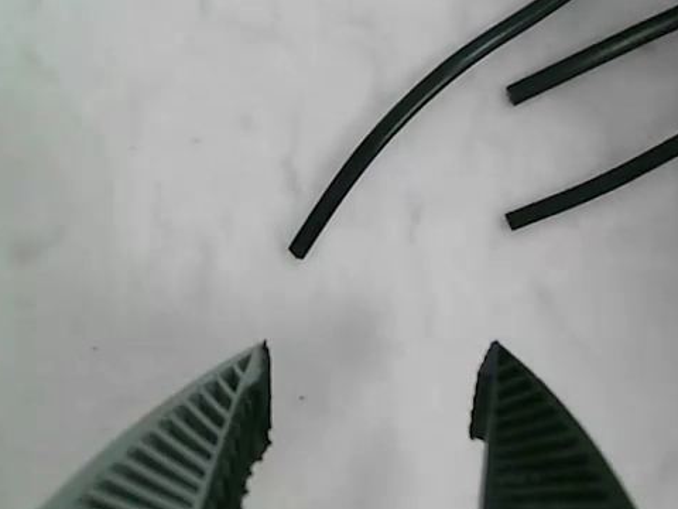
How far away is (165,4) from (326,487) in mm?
121

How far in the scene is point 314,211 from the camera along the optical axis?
0.147m

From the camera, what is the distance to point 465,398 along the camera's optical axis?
14.6 centimetres

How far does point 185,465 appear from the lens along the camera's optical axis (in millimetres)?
92

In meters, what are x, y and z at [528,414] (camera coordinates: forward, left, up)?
(0.113, -0.032, -0.027)

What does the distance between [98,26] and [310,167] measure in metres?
0.064

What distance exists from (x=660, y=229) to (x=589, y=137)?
0.081 ft

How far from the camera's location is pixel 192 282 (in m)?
0.151

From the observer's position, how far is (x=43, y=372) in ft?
0.502

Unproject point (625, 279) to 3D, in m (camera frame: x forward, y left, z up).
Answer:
(0.145, -0.062, -0.005)

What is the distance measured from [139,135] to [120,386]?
61 millimetres

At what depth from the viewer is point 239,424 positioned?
0.334 feet

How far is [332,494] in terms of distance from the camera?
147 mm

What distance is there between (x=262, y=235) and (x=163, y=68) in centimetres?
4.8

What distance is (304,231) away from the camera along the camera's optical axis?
14.7cm

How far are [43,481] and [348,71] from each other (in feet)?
0.401

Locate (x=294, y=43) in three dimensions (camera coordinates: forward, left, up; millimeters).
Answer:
(151, 11, 50)

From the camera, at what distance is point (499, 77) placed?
5.83 inches
